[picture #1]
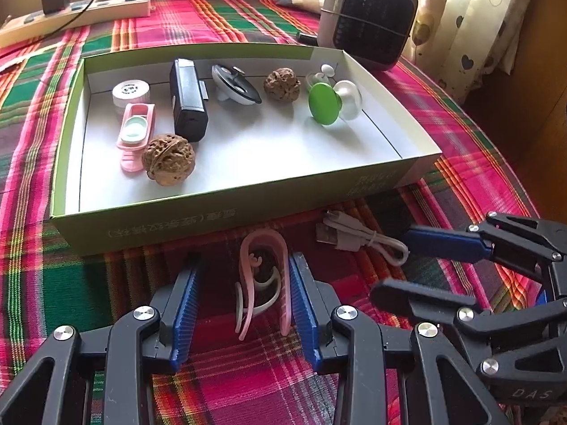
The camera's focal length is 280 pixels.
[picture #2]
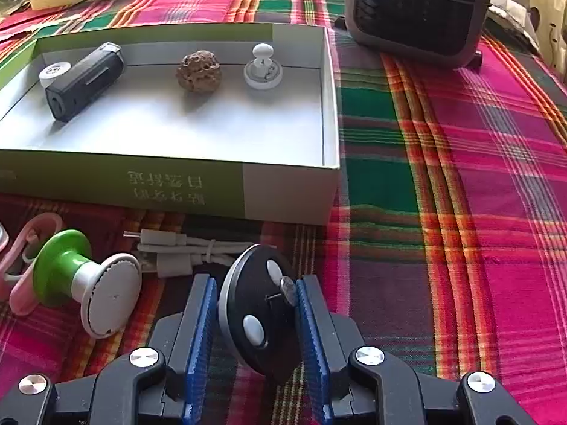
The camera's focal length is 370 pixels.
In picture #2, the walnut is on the left.
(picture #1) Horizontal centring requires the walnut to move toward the right.
